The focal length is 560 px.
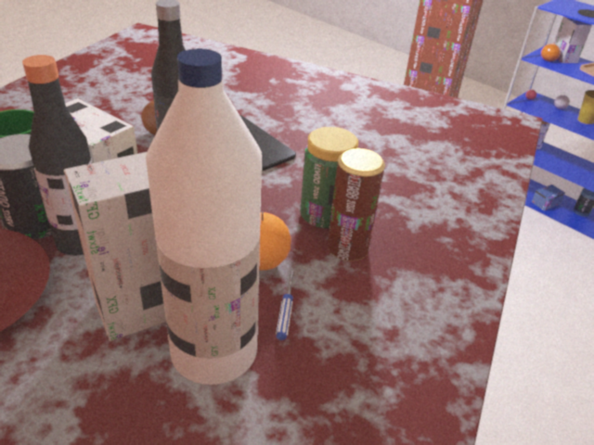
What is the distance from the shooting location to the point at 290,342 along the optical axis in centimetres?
58.6

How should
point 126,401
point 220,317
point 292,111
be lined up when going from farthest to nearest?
point 292,111 > point 126,401 > point 220,317

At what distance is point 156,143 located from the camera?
408 mm

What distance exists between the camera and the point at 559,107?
7.399 feet

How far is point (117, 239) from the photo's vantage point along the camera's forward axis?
0.50 metres

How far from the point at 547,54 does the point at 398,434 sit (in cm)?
200.3

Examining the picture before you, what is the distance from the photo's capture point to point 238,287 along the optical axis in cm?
47.2

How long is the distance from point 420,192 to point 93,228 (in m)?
0.49

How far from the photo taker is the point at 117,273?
20.70 inches

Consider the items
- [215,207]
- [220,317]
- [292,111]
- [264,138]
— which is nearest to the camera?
[215,207]

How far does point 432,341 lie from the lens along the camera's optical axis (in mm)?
599

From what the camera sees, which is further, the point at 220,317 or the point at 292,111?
the point at 292,111

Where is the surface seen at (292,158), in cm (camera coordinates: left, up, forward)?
(0.6, 9.8, 86.3)

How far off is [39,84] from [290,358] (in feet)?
1.21

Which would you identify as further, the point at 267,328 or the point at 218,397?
the point at 267,328

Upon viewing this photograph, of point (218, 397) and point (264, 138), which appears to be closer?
point (218, 397)

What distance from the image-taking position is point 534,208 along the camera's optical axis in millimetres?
2395

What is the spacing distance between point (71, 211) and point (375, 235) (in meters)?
0.37

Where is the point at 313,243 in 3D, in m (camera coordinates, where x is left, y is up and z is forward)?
(-0.021, -0.027, 0.713)

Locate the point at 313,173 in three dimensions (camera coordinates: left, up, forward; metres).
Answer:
(-0.020, 0.060, 0.688)

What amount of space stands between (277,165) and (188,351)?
400 mm

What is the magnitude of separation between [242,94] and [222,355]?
2.068ft

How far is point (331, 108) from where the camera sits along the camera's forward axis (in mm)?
1010
